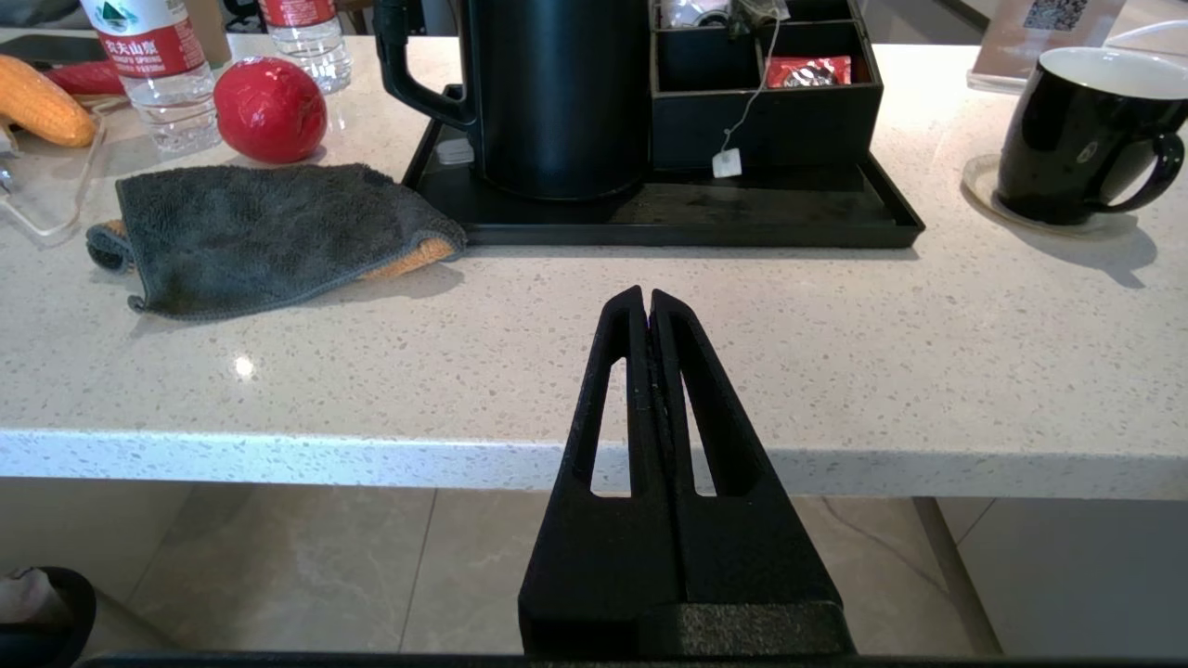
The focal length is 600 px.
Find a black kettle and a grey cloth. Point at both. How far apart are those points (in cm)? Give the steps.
Black kettle: pixel (557, 93), depth ≈ 38.3 cm
Grey cloth: pixel (270, 233), depth ≈ 36.3 cm
Gap in the image plane ≈ 19.7 cm
Depth gap = 38.3 - 36.3 = 2.0 cm
Straight-line distance = sqrt(gap in the image plane^2 + depth gap^2) = sqrt(19.7^2 + 2.0^2) = 19.8 cm
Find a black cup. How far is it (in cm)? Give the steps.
Position in the image: (1081, 131)
Edges: (1078, 224), (1114, 47)
Span in pixels = sqrt((1114 - 1078)^2 + (224 - 47)^2) = 181 px
Actual span ≈ 11.6 cm
Depth = focal length * actual span / span in pixels = 600 * 11.6 / 181 = 38.5 cm
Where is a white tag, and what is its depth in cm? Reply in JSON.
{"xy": [727, 164], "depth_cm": 45.4}
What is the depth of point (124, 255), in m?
0.370
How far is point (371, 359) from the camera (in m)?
0.327
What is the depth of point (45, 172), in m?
0.474
